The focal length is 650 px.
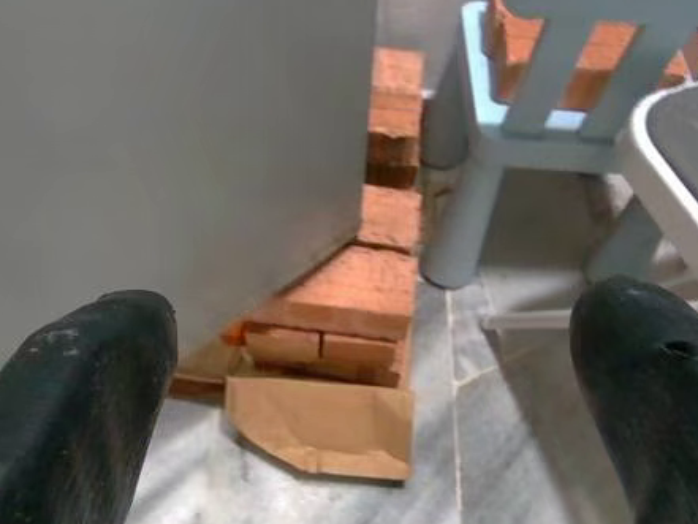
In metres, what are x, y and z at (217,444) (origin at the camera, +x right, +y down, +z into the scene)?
(-0.168, 0.234, 0.815)

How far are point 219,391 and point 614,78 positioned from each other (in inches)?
23.78

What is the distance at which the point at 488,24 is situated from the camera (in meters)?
0.844

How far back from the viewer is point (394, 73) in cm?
94.5

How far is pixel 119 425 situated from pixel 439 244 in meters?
0.860

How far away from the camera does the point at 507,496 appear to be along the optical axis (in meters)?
0.788

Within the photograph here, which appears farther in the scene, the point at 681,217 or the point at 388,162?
the point at 388,162

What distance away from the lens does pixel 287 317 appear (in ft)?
2.479

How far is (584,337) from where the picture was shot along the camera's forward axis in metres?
0.098

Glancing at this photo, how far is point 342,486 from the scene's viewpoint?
2.586ft

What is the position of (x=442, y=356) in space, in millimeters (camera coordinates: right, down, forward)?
(129, 133, 895)

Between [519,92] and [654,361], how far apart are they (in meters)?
0.677

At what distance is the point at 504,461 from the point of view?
2.669 ft

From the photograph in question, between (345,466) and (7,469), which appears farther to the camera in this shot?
(345,466)

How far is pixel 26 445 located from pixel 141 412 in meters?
0.029

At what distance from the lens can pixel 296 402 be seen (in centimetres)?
78.4

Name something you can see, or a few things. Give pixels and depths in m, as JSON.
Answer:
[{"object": "bricks", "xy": [355, 301], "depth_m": 0.727}]

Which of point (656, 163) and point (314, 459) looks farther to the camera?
point (314, 459)
